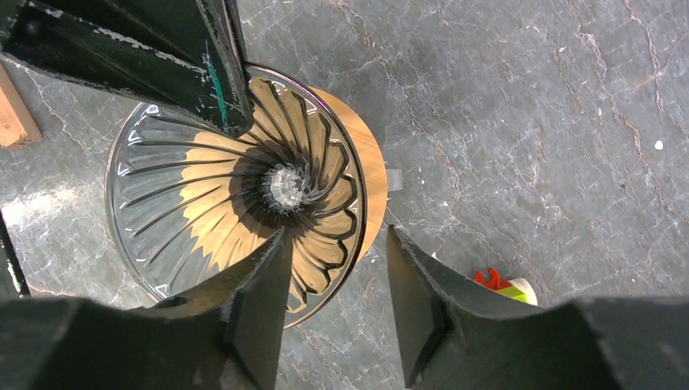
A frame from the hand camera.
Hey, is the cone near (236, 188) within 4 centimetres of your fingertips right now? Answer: Nope.
